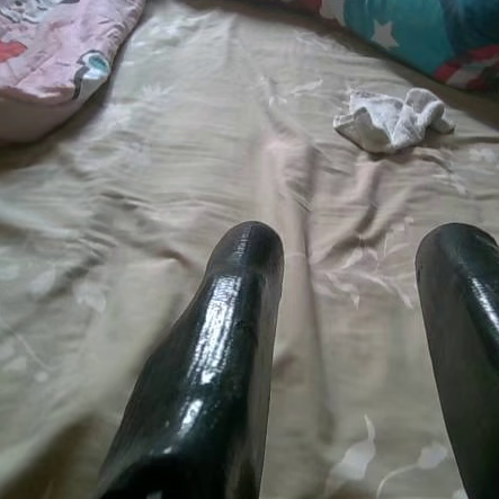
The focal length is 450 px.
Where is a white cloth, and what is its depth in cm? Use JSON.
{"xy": [393, 119], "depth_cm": 68.3}
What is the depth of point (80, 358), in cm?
35.3
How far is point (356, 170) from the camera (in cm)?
61.2
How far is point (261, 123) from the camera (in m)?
0.659
